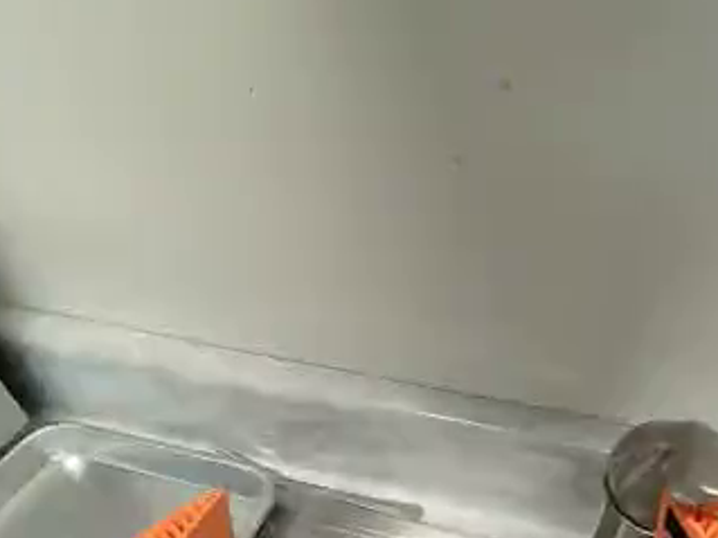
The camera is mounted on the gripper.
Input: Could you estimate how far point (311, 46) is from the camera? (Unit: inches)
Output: 11.2 inches
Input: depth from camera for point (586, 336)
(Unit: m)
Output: 0.300 metres
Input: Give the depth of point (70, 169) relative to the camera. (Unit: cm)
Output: 38.7 centimetres
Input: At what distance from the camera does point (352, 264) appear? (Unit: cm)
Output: 33.9 centimetres
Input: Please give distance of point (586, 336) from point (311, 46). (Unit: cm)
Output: 20.9 centimetres
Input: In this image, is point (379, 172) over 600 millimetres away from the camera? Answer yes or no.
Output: No
